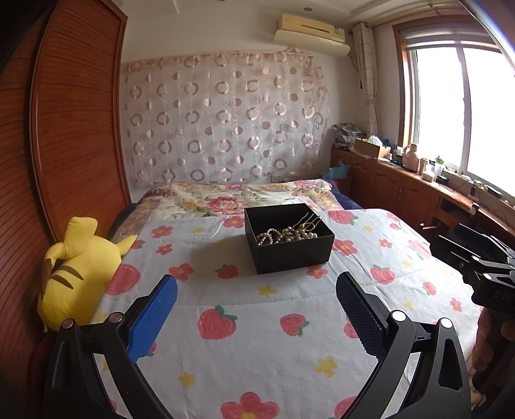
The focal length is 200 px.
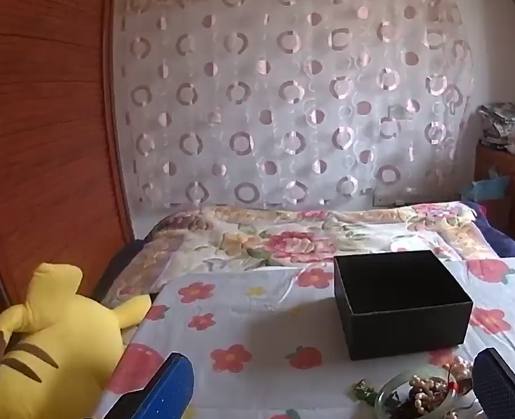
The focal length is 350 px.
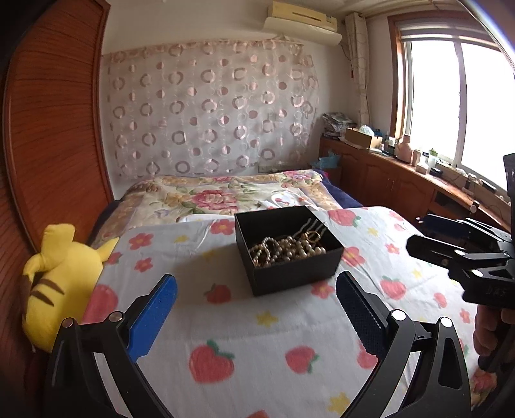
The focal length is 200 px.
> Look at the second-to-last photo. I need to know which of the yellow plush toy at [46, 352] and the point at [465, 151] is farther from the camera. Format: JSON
{"value": "point at [465, 151]"}
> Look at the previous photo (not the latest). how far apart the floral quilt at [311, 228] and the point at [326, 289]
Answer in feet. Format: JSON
{"value_ft": 3.1}
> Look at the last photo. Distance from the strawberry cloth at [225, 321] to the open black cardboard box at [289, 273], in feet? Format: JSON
{"value_ft": 0.3}
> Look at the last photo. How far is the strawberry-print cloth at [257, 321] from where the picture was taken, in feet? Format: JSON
{"value_ft": 0.7}
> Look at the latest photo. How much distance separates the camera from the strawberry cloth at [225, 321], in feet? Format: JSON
{"value_ft": 0.7}
